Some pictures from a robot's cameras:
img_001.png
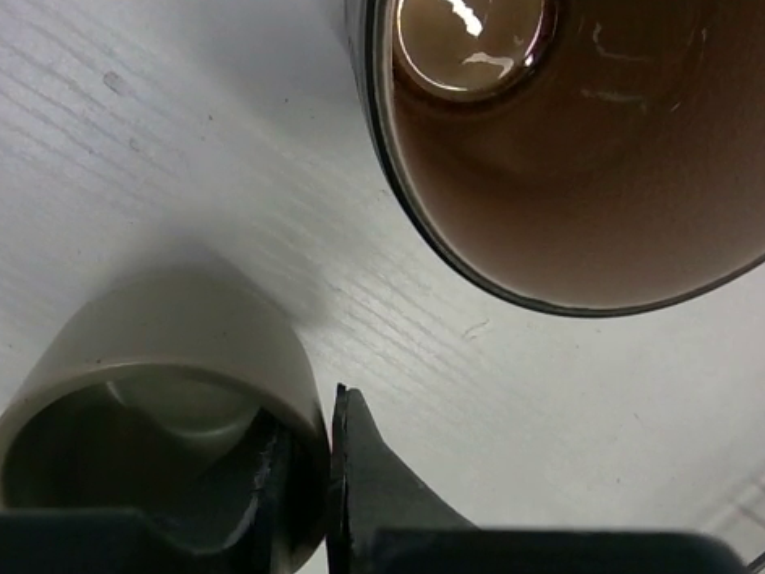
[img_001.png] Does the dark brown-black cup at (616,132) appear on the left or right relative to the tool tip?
Right.
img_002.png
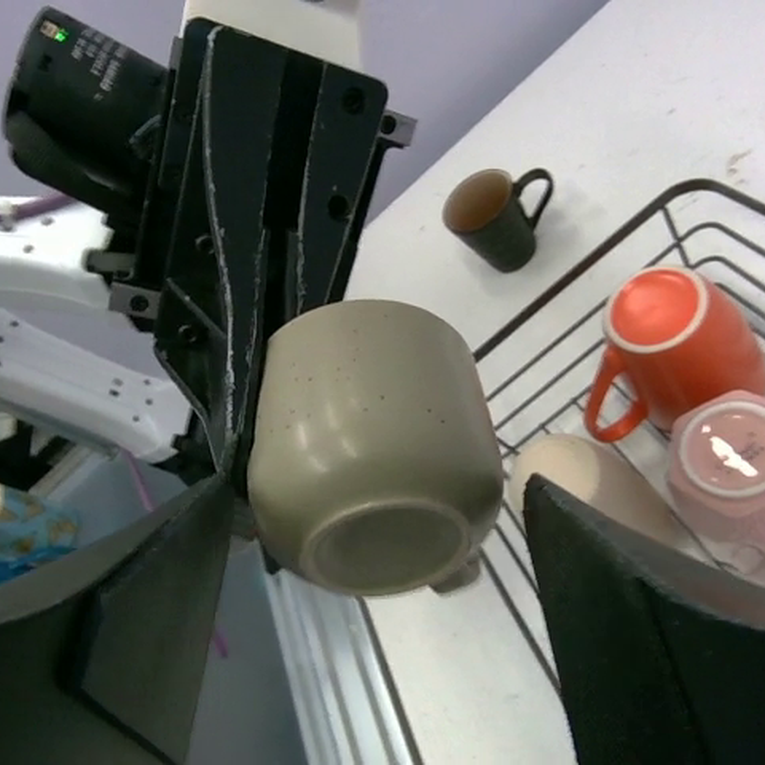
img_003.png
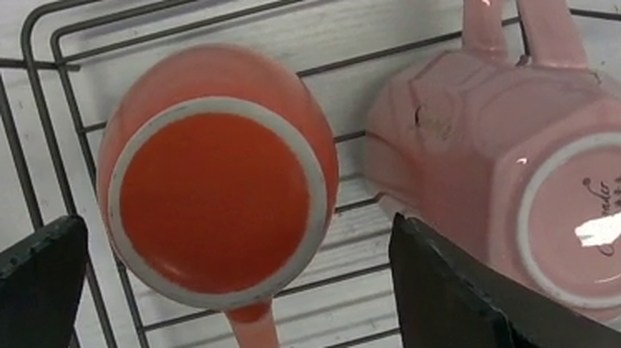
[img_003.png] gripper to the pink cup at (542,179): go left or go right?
Right.
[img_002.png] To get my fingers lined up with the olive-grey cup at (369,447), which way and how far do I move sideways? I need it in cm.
Left by 0.1 cm.
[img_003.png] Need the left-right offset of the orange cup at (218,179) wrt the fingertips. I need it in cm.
Left by 0.5 cm.
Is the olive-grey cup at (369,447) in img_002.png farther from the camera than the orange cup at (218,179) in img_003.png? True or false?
False.
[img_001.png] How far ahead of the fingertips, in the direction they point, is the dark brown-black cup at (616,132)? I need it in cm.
About 1.7 cm.
